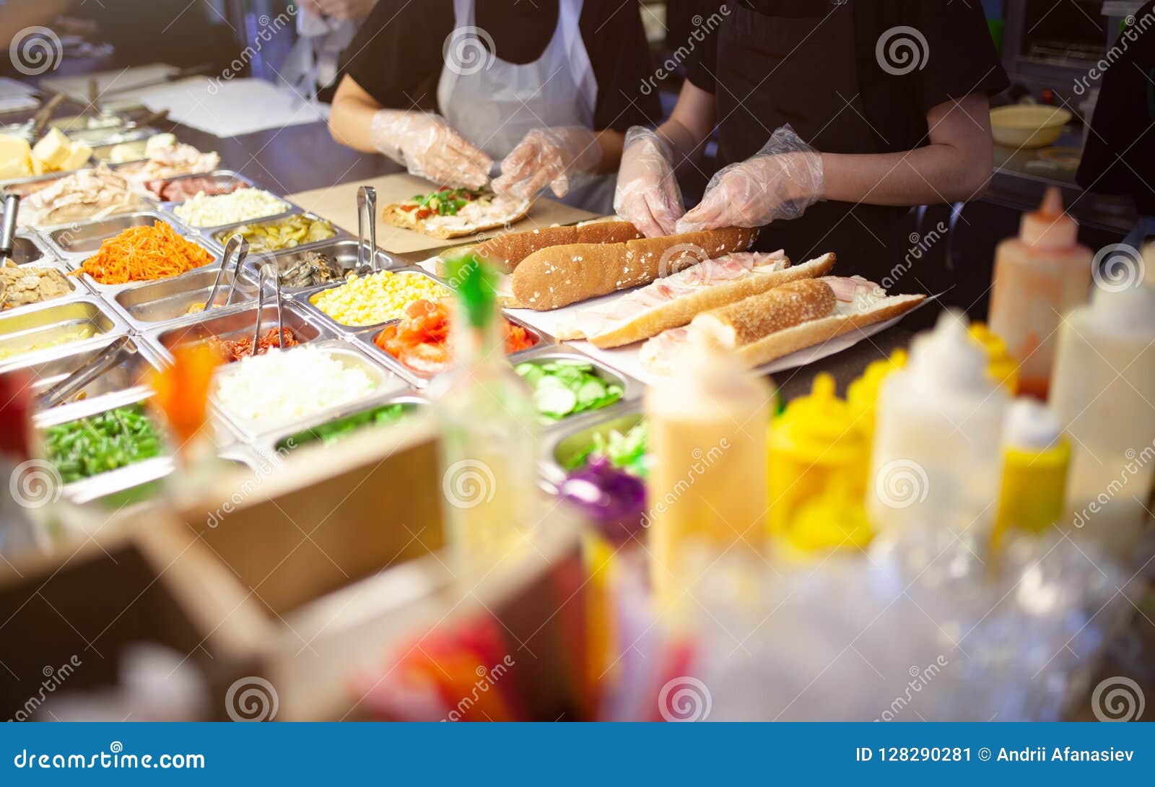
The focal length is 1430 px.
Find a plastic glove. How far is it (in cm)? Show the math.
Location: (761, 186)
Edges: (677, 230), (821, 156)
Apparent size = √((821 − 677)² + (230 − 156)²) = 162 px
True size ≈ 17.8 cm
Distance = focal length × true size / apparent size = 1430 × 17.8 / 162 = 157.1 cm
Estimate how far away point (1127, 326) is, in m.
0.956
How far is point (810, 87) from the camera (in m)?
1.659
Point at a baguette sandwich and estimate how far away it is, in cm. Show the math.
Location: (781, 320)
Edges: (640, 352), (920, 294)
Apparent size = √((920 − 640)² + (352 − 294)²) = 286 px
True size ≈ 27.2 cm
Distance = focal length × true size / apparent size = 1430 × 27.2 / 286 = 136.0 cm
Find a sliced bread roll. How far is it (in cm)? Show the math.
Location: (615, 266)
Edges: (513, 287), (756, 234)
Apparent size = √((756 − 513)² + (287 − 234)²) = 249 px
True size ≈ 26.2 cm
Distance = focal length × true size / apparent size = 1430 × 26.2 / 249 = 150.5 cm
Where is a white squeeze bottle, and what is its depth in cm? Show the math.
Location: (704, 465)
Edges: (677, 601), (721, 349)
Apparent size = √((721 − 677)² + (601 − 349)²) = 256 px
True size ≈ 16.4 cm
Distance = focal length × true size / apparent size = 1430 × 16.4 / 256 = 91.6 cm
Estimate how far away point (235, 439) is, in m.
1.217
